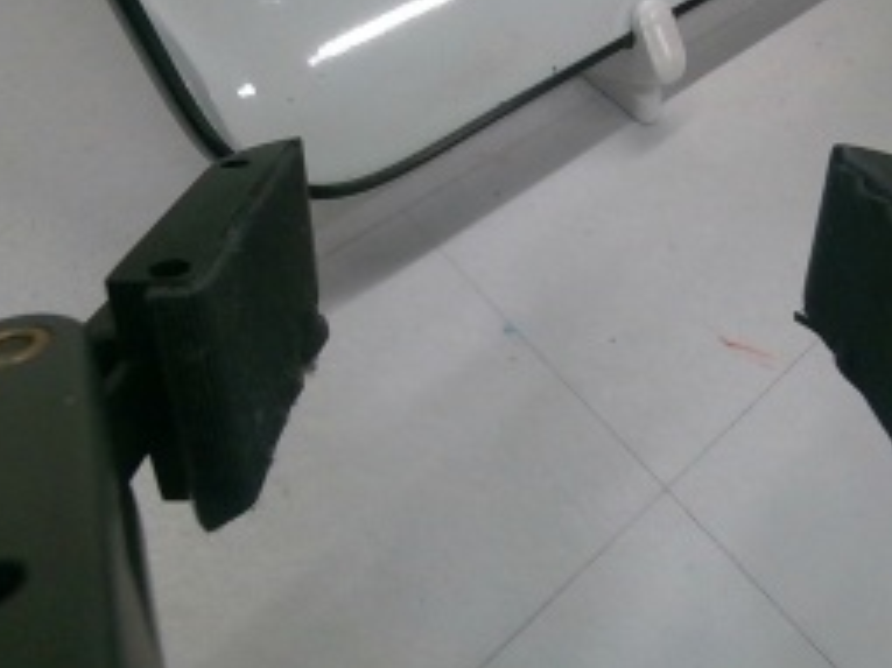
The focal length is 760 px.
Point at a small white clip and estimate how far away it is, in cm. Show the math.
Pixel: (645, 68)
Edge pixels: (615, 103), (676, 25)
Apparent span = sqrt((676 - 615)^2 + (103 - 25)^2) = 99 px
Real span: about 2.9 cm
Distance = focal length * real span / apparent span = 760 * 2.9 / 99 = 22.3 cm
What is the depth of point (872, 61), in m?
0.252
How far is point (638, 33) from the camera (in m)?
0.199
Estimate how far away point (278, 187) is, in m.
0.096
